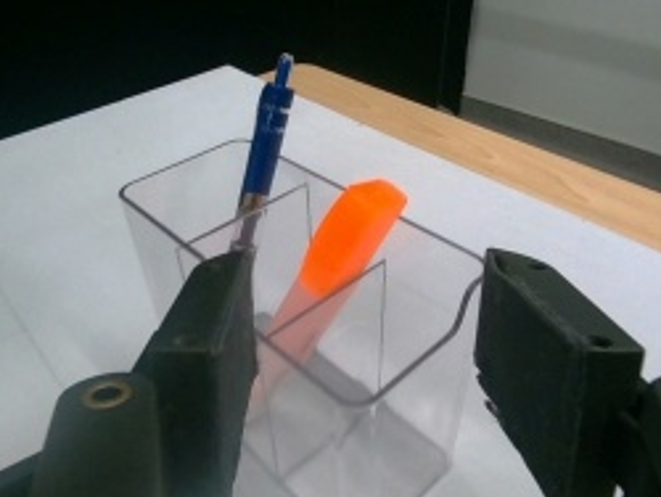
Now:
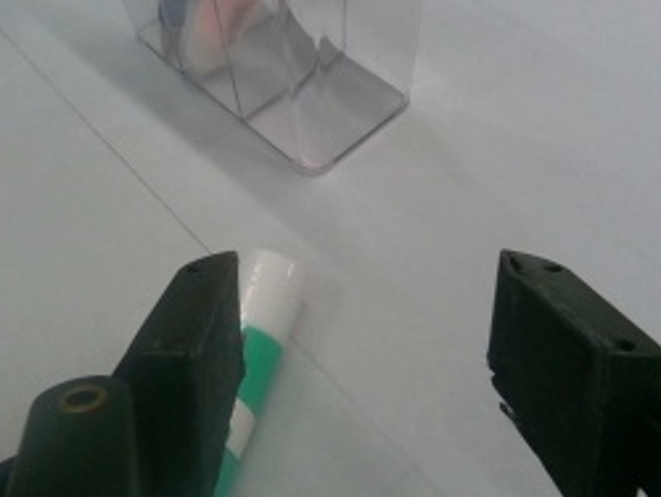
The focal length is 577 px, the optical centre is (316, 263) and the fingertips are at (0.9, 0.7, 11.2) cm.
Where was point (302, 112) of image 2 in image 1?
[346, 473]
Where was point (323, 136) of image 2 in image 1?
out of view
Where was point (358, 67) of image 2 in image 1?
[400, 420]
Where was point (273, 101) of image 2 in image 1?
[312, 457]
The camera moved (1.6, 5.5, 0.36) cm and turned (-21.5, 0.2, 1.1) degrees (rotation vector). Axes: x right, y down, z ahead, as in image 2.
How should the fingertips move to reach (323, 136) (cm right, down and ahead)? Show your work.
In image 1: out of view, so can't triangulate
Estimated depth: about 21.3 cm
Right of the camera = (x - centre x) * depth / focal length = (323 - 316) * 21.3 / 577 = 0.3 cm
Down from the camera = (y - centre y) * depth / focal length = (136 - 263) * 21.3 / 577 = -4.7 cm
From the fingertips = (right, down, depth) - fingertips = (0.3, -4.7, 21.3) - (0.9, 0.7, 11.2) = (-0.6, -5.4, 10.1) cm
Would the fingertips close on that exact spot? no
